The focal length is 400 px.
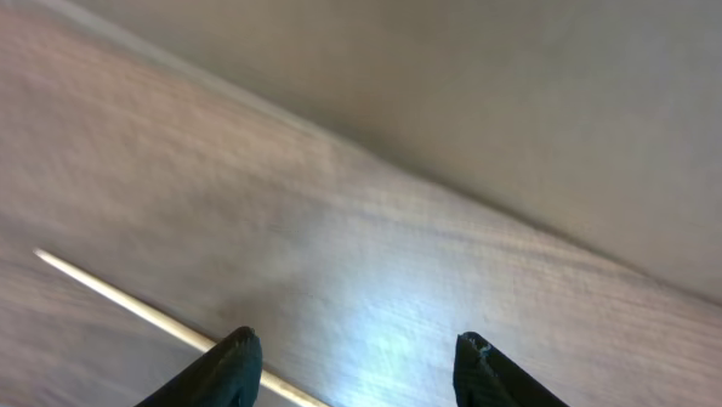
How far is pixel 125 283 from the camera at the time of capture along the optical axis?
24.3cm

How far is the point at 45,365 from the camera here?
0.224 metres

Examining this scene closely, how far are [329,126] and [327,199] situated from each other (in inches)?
2.12

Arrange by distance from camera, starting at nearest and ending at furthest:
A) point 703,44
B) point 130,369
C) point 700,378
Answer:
point 703,44
point 130,369
point 700,378

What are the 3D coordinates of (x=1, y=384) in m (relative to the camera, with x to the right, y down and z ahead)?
(-0.202, 0.102, 0.218)

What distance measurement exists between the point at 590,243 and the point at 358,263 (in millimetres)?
182

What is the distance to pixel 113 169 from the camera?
0.260m

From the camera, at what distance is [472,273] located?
0.285m

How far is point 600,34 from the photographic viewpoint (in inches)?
5.73

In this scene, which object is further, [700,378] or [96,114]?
[700,378]

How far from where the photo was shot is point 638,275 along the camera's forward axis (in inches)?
12.18

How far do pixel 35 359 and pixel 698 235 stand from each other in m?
0.401

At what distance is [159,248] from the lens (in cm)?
25.2

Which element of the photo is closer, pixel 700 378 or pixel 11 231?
pixel 11 231

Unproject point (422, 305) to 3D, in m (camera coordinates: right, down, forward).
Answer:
(0.043, 0.071, 0.273)

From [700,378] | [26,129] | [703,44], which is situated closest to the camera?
[703,44]

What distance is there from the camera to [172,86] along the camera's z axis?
28.1 cm

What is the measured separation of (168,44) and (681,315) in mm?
434

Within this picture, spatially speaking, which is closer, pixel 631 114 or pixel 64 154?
pixel 631 114

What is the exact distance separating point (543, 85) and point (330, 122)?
0.148 meters

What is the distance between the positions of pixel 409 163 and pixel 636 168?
14.1 cm

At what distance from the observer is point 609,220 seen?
261mm

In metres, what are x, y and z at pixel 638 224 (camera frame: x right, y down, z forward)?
(0.180, 0.013, 0.254)
